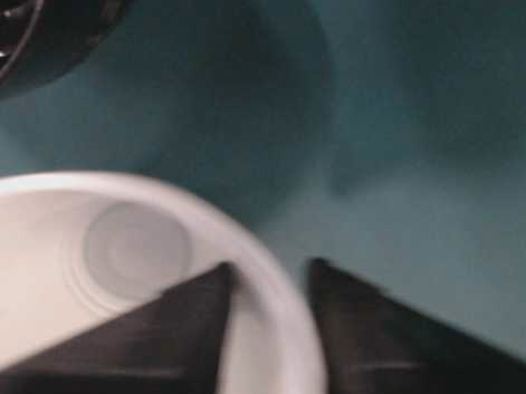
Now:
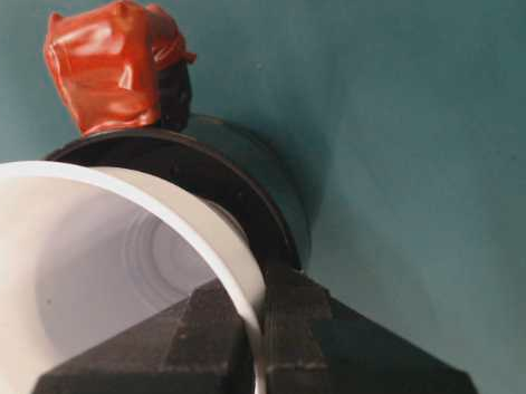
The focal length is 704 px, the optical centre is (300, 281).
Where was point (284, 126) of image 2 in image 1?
out of view
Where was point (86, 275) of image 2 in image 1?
out of view
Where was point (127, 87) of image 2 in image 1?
out of view
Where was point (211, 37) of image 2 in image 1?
out of view
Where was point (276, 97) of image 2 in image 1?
out of view
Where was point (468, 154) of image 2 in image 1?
out of view
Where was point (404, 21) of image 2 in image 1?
out of view
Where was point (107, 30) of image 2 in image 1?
out of view
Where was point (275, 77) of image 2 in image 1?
out of view
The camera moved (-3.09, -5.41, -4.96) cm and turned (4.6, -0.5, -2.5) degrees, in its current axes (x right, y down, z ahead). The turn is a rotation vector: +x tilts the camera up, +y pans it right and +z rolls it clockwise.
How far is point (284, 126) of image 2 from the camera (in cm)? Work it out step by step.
Same point in image 1: out of view, so can't triangulate
Depth ≈ 20.7 cm
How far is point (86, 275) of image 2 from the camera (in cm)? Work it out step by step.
Same point in image 1: out of view, so can't triangulate
Depth ≈ 16.0 cm
